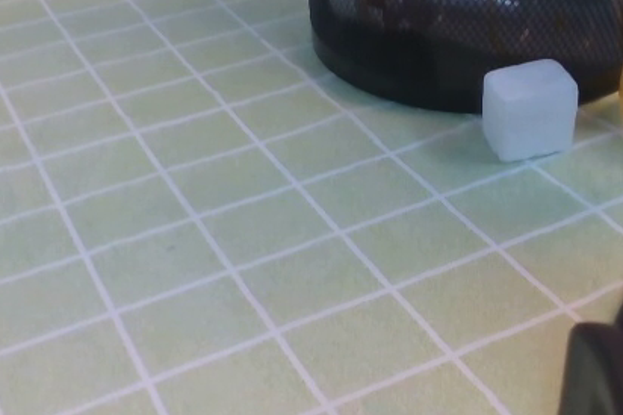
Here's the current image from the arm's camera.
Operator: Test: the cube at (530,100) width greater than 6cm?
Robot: Nope.
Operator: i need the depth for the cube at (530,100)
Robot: Depth: 377mm.
